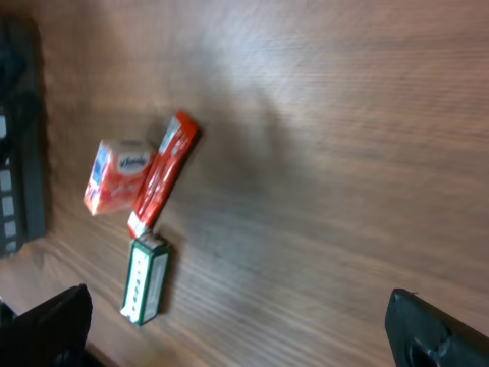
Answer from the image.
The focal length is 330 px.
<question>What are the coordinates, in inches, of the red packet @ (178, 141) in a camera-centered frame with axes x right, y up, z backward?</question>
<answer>[-2.1, 1.5, -11.7]</answer>
